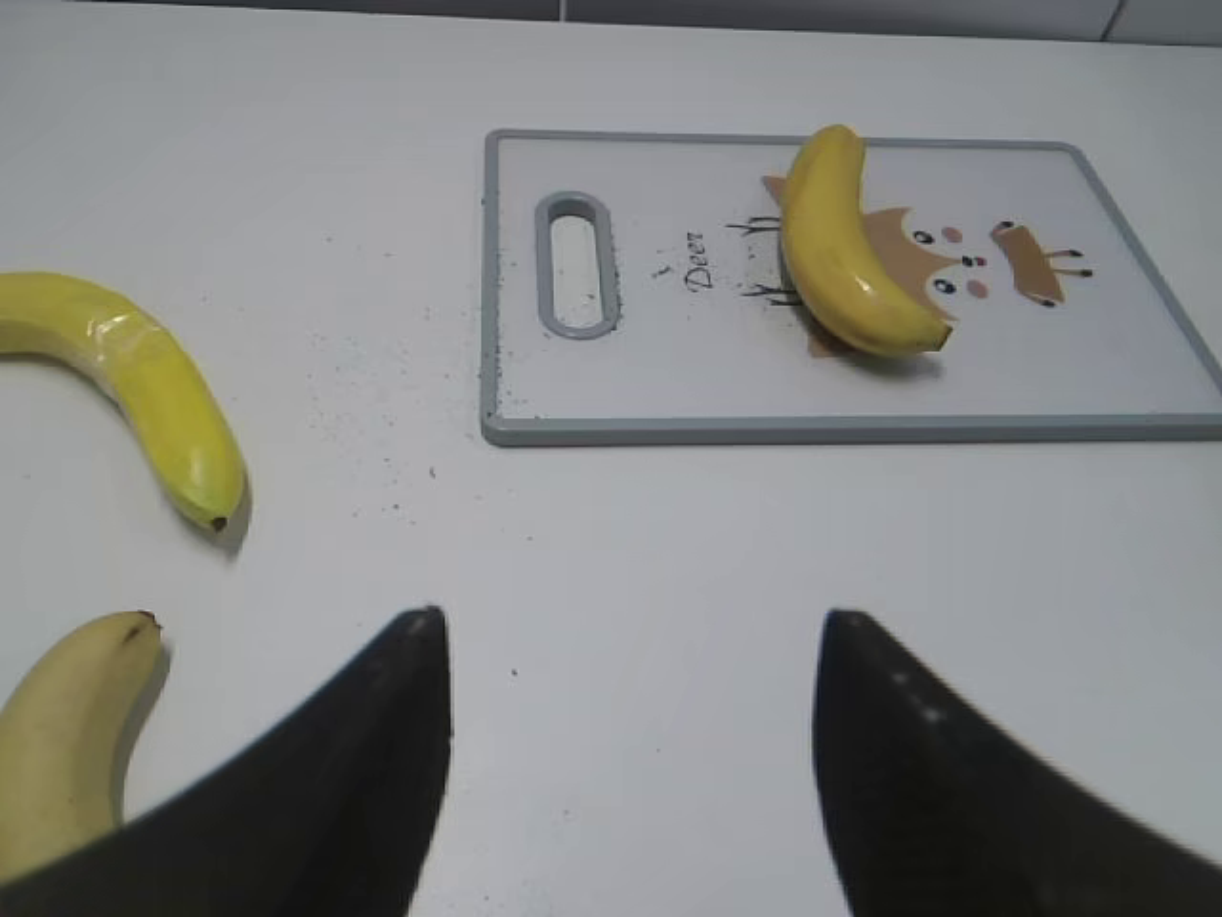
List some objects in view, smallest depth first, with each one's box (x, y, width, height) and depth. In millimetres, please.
yellow banana: [0, 611, 162, 270], 290 mm
yellow banana: [0, 273, 246, 258], 365 mm
yellow banana: [781, 124, 170, 233], 433 mm
white cutting board: [483, 132, 739, 313], 466 mm

